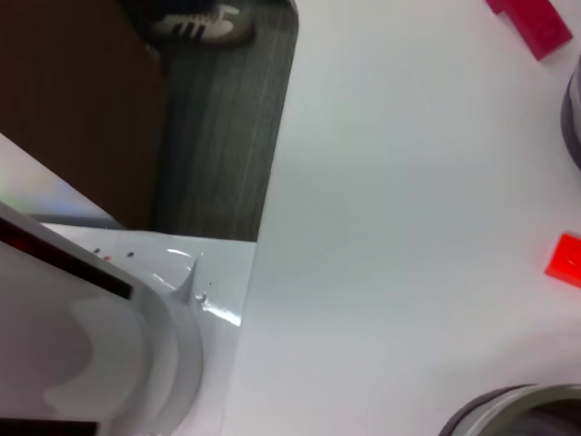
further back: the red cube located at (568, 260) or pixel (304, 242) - Pixel (304, 242).
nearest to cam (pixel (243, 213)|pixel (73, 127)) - Pixel (73, 127).
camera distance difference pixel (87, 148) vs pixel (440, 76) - 24 in.
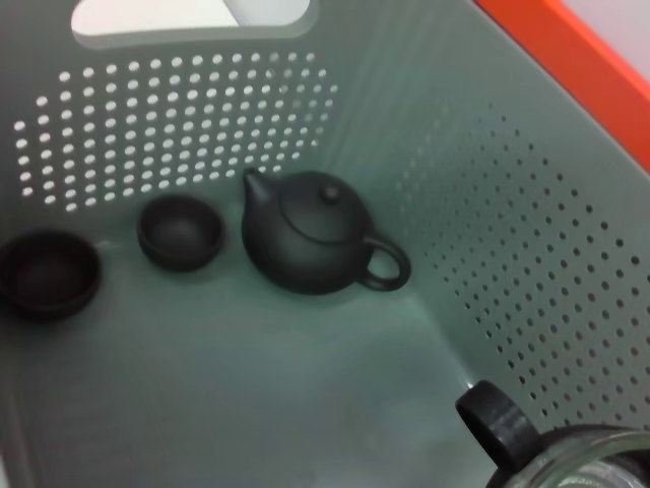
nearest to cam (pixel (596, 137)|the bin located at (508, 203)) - Pixel (596, 137).
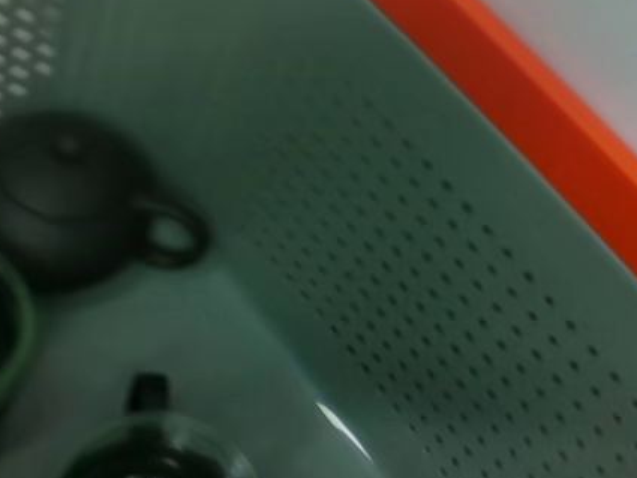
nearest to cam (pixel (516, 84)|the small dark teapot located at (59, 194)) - Pixel (516, 84).
